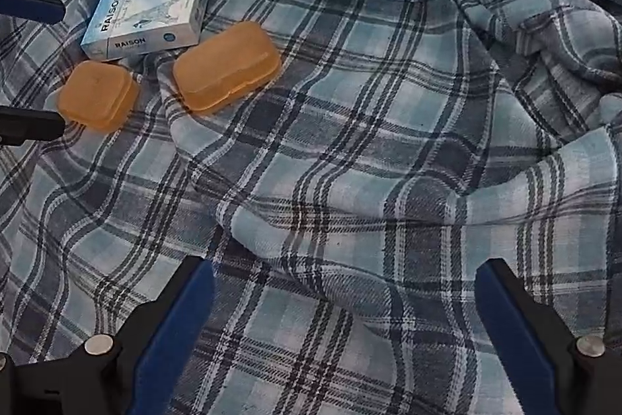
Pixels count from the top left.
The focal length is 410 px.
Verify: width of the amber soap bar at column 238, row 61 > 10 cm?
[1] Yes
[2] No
2
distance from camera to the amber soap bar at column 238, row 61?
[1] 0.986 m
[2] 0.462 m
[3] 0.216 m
3
